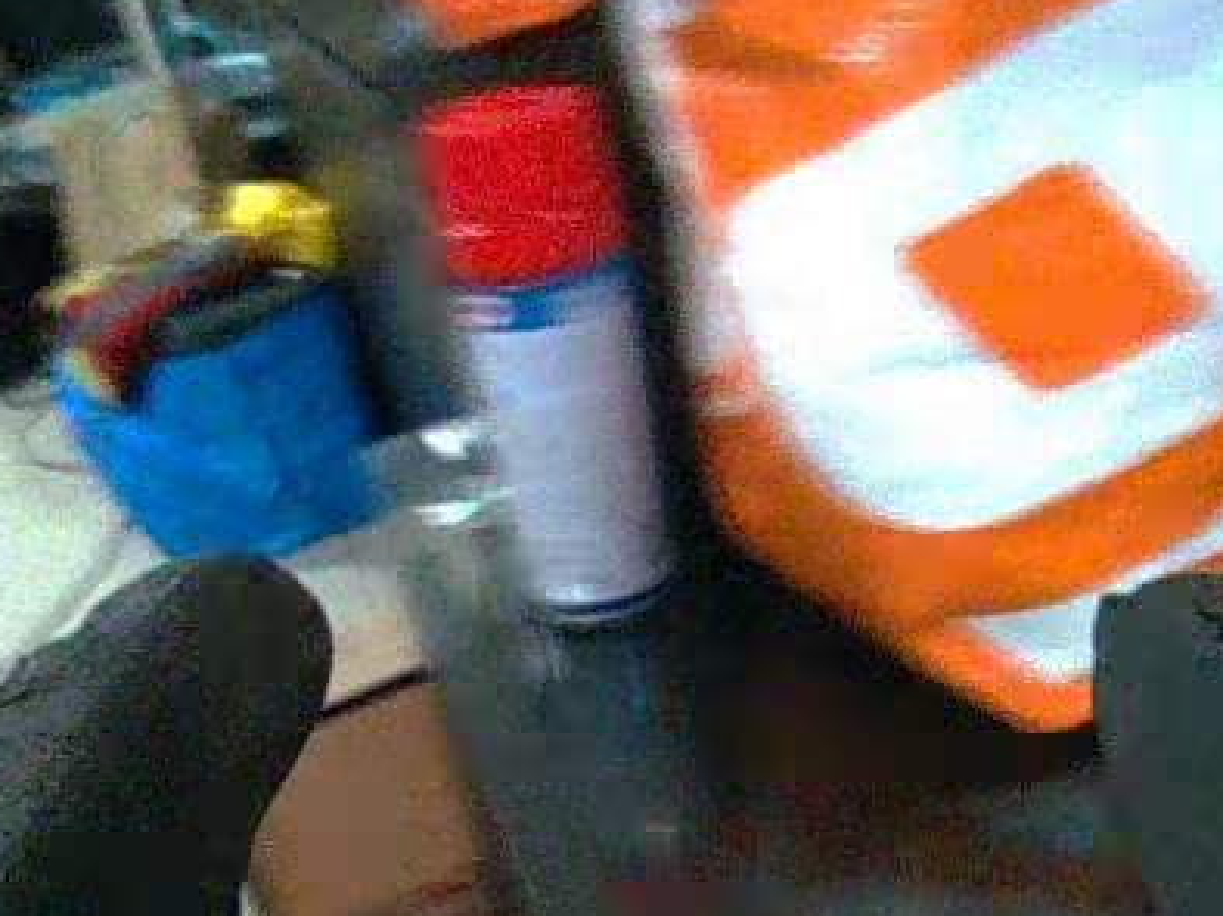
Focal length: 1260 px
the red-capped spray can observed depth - 15 inches
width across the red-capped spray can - 2 inches
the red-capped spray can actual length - 8 inches
